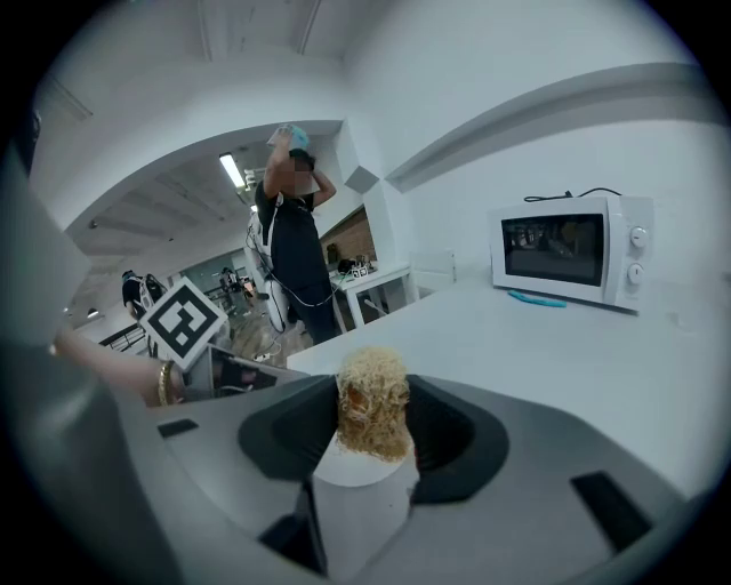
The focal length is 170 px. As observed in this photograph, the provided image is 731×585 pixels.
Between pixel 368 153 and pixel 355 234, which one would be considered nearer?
pixel 368 153

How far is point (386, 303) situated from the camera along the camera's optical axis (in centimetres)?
207.2

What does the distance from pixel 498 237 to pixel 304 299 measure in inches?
36.74

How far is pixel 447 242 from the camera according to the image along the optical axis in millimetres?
1131

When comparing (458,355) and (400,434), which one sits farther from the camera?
(458,355)

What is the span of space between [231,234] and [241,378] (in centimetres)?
575.8

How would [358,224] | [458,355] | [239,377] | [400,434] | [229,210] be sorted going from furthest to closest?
[229,210] → [358,224] → [458,355] → [239,377] → [400,434]

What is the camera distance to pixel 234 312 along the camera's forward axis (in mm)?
3971

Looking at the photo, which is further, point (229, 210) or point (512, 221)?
point (229, 210)

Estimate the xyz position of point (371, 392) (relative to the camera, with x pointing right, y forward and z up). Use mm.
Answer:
(0, 86, -55)

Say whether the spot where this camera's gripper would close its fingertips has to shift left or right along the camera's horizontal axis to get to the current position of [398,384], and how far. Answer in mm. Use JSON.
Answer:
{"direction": "right", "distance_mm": 22}

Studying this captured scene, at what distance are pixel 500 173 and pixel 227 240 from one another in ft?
19.336

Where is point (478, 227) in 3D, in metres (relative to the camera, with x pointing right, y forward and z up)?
(0.621, 0.884, 0.371)

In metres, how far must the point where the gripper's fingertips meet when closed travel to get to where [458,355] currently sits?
0.253

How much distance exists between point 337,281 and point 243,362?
1098 millimetres

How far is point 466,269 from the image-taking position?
3.451 ft

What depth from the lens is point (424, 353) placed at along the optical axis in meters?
0.321

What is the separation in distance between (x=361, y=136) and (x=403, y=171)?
0.494 meters

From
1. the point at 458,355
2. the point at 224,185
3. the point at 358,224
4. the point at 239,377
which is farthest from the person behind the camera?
the point at 224,185

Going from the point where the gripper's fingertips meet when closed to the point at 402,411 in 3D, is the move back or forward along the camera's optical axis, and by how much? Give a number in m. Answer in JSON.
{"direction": "back", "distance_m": 0.021}

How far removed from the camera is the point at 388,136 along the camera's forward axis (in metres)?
1.038

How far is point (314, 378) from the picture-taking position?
85 mm

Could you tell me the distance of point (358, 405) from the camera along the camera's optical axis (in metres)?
0.086

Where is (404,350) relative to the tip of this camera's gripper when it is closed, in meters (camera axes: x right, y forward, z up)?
(0.076, 0.240, -0.070)

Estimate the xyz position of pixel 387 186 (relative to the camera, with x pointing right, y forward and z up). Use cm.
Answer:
(13.5, 132.2, 88.2)

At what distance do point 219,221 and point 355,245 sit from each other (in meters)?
4.460

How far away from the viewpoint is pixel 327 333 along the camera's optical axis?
1.024m
